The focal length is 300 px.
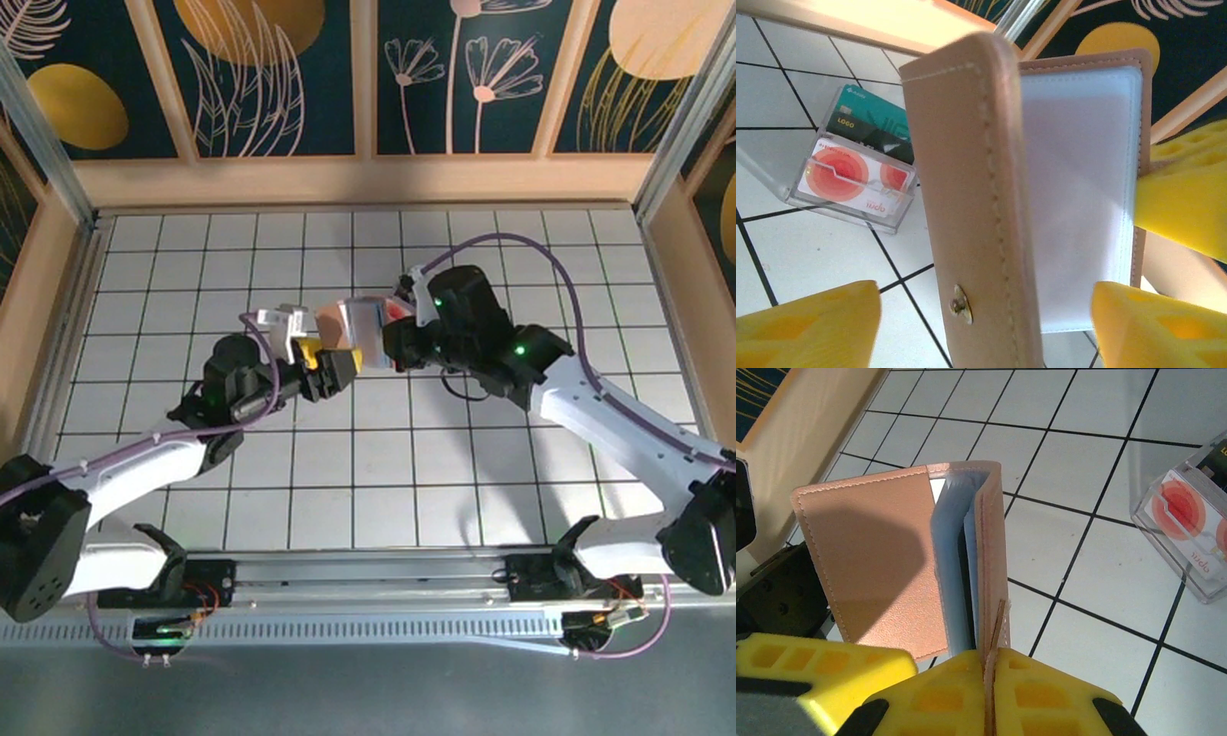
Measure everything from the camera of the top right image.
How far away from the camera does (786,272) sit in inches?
9.24

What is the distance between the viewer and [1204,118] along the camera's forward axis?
1.897ft

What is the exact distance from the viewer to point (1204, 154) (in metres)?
0.107

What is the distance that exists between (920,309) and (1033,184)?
0.743 ft

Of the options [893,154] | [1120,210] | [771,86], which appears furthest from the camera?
[771,86]

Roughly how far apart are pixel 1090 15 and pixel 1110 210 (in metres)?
0.711

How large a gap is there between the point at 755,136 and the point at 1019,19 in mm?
653

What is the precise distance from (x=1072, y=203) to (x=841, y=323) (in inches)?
3.07

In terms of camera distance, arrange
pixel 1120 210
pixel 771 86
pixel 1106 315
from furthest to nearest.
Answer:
pixel 771 86, pixel 1120 210, pixel 1106 315

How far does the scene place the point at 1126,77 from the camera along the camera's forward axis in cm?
9.7

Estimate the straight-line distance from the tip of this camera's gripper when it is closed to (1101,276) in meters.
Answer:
0.052

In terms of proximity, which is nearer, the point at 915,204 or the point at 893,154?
the point at 893,154

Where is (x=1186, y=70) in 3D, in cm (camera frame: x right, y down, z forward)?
(40.3, -22.4, 58.5)

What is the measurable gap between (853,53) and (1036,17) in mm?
469

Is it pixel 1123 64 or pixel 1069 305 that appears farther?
pixel 1069 305

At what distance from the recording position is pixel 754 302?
21.1 cm

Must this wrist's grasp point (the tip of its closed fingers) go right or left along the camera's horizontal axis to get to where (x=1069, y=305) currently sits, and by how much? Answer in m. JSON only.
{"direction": "right", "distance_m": 0.035}

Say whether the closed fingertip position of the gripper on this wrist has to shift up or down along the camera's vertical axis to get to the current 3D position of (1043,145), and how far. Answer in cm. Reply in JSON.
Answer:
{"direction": "up", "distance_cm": 4.7}

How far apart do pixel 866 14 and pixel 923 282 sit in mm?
477

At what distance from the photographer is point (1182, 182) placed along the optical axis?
0.101 m

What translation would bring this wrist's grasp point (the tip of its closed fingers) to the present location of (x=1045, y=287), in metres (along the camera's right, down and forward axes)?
(0.025, 0.006, 0.027)

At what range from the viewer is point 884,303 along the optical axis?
0.874ft

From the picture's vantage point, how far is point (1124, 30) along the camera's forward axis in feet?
2.088

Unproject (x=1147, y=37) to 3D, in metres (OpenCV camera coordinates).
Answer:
(0.342, -0.305, 0.615)

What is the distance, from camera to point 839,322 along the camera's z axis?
7.0cm

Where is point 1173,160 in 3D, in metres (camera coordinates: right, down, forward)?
(0.072, -0.009, 0.112)

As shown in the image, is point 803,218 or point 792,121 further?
point 792,121
